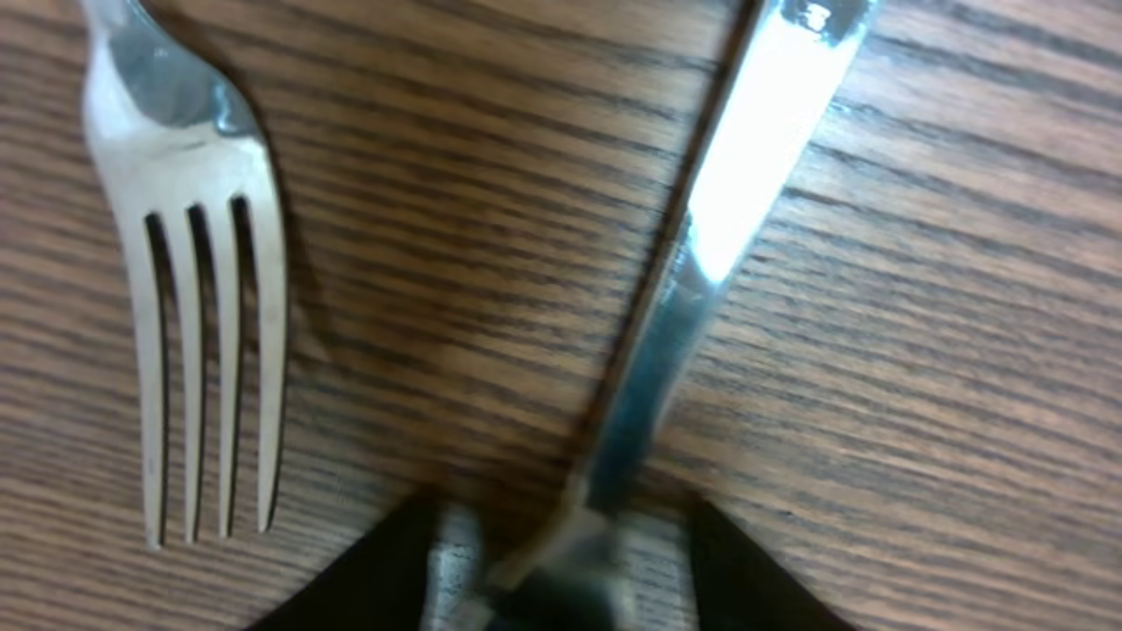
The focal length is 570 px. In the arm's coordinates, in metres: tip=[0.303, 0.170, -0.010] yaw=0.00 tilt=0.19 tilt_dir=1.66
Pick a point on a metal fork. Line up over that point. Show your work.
Metal fork: at (172, 134)
Where the gripper would land: (557, 518)
Gap right in the image ≈ -0.055 m
Gap up in the image ≈ 0.061 m
Image right, in the arm's axes = (cos(yaw), sin(yaw)) = (cos(0.00), sin(0.00)) = (1.000, 0.000)
Image up, in the arm's axes = (-sin(yaw), cos(yaw)) = (0.000, 1.000)
Move = gap right × image right + gap up × image up = -0.055 × (1.000, 0.000) + 0.061 × (0.000, 1.000) = (-0.055, 0.061) m
Target = tip + move = (0.303, 0.170) + (-0.055, 0.061) = (0.248, 0.231) m
Distance to move = √((-0.055)² + 0.061²) = 0.082 m
Lined up already (within 0.02 m)? 0.082 ≥ 0.02, so no
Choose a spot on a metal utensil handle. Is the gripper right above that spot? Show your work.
Metal utensil handle: at (803, 35)
Where the gripper would land: (557, 518)
Gap right in the image ≈ 0.032 m
Gap up in the image ≈ 0.074 m
Image right, in the arm's axes = (cos(yaw), sin(yaw)) = (cos(0.00), sin(0.00)) = (1.000, 0.000)
Image up, in the arm's axes = (-sin(yaw), cos(yaw)) = (0.000, 1.000)
Move = gap right × image right + gap up × image up = 0.032 × (1.000, 0.000) + 0.074 × (0.000, 1.000) = (0.032, 0.074) m
Target = tip + move = (0.303, 0.170) + (0.032, 0.074) = (0.335, 0.244) m
Distance to move = √(0.032² + 0.074²) = 0.081 m
Lined up (within 0.02 m)? 0.081 ≥ 0.02, so no
